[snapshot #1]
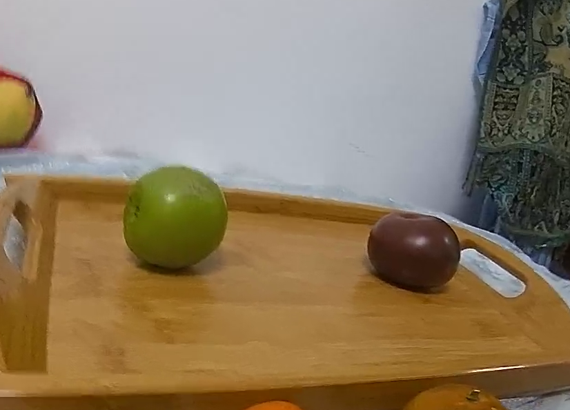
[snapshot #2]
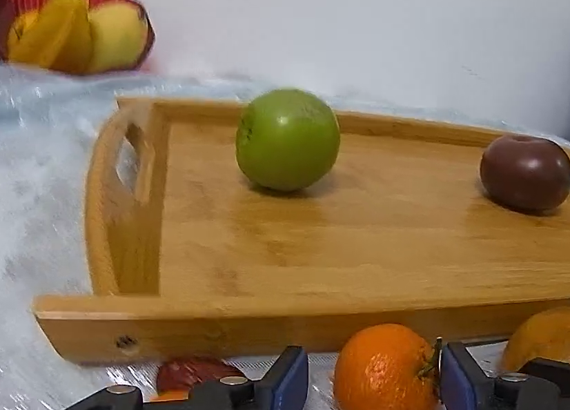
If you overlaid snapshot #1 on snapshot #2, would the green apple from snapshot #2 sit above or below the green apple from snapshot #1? above
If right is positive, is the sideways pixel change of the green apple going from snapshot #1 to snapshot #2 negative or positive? positive
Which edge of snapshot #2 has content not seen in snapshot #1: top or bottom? bottom
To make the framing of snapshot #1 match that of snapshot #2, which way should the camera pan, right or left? left
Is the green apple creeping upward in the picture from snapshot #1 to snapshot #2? yes
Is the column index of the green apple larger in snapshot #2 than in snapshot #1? yes
